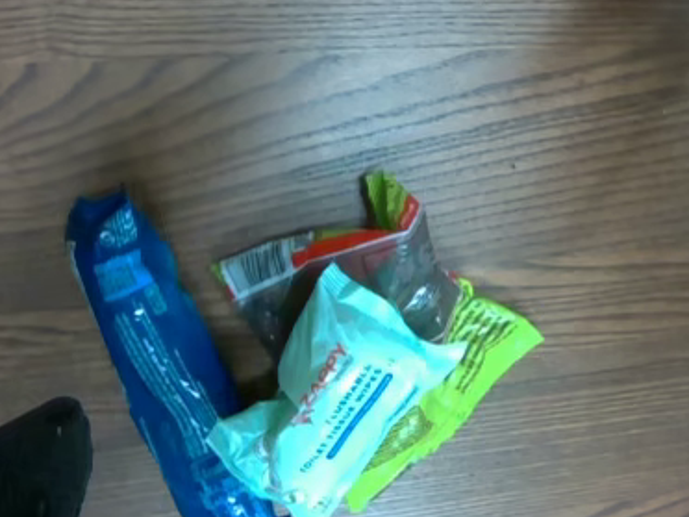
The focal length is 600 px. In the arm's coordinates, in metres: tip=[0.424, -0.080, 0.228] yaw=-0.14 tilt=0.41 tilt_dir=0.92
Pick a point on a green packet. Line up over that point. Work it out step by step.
Green packet: at (497, 332)
Going straight down, the gripper lands at: (310, 246)
Offset right in the image ≈ 0.108 m
Offset up in the image ≈ -0.056 m
Image right, in the arm's axes = (cos(yaw), sin(yaw)) = (cos(-0.14), sin(-0.14)) = (0.990, -0.140)
Image up, in the arm's axes = (-sin(yaw), cos(yaw)) = (0.140, 0.990)
Move = offset right × image right + offset up × image up = 0.108 × (0.990, -0.140) + (-0.056) × (0.140, 0.990) = (0.099, -0.071) m
New position = tip + move = (0.424, -0.080) + (0.099, -0.071) = (0.523, -0.151) m
Distance to move = √(0.099² + (-0.071)²) = 0.122 m
Lined up already (within 0.02 m)? 0.122 ≥ 0.02, so no
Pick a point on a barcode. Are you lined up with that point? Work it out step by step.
Barcode: at (254, 267)
Going straight down, the gripper lands at: (310, 246)
Offset right in the image ≈ -0.026 m
Offset up in the image ≈ -0.014 m
Image right, in the arm's axes = (cos(yaw), sin(yaw)) = (cos(-0.14), sin(-0.14)) = (0.990, -0.140)
Image up, in the arm's axes = (-sin(yaw), cos(yaw)) = (0.140, 0.990)
Move = offset right × image right + offset up × image up = -0.026 × (0.990, -0.140) + (-0.014) × (0.140, 0.990) = (-0.028, -0.010) m
New position = tip + move = (0.424, -0.080) + (-0.028, -0.010) = (0.396, -0.090) m
Distance to move = √((-0.028)² + (-0.010)²) = 0.030 m
Lined up (within 0.02 m)? 0.030 ≥ 0.02, so no
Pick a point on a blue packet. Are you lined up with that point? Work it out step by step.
Blue packet: at (180, 391)
Going straight down, the gripper lands at: (310, 246)
Offset right in the image ≈ -0.061 m
Offset up in the image ≈ -0.069 m
Image right, in the arm's axes = (cos(yaw), sin(yaw)) = (cos(-0.14), sin(-0.14)) = (0.990, -0.140)
Image up, in the arm's axes = (-sin(yaw), cos(yaw)) = (0.140, 0.990)
Move = offset right × image right + offset up × image up = -0.061 × (0.990, -0.140) + (-0.069) × (0.140, 0.990) = (-0.070, -0.060) m
New position = tip + move = (0.424, -0.080) + (-0.070, -0.060) = (0.354, -0.140) m
Distance to move = √((-0.070)² + (-0.060)²) = 0.092 m
Lined up (within 0.02 m)? 0.092 ≥ 0.02, so no
